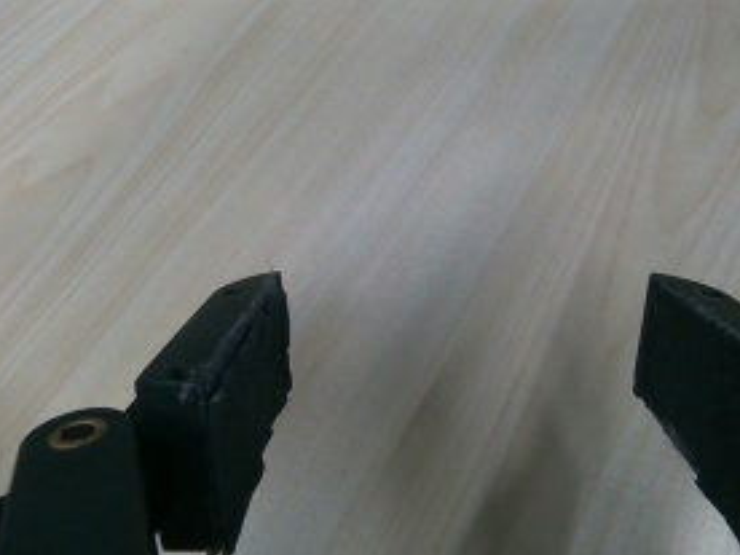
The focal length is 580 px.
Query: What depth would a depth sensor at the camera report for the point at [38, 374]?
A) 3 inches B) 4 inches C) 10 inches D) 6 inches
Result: D
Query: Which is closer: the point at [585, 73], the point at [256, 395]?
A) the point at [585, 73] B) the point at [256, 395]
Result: B
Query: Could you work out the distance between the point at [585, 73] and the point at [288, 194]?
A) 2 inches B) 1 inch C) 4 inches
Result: C
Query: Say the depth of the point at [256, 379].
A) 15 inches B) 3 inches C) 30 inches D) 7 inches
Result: B
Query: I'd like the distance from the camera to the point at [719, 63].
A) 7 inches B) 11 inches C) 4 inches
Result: A
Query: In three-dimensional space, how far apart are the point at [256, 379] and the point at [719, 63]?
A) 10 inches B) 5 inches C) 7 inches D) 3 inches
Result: C
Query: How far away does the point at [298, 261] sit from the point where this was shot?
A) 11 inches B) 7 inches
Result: B
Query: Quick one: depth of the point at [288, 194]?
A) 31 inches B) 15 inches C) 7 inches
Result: C
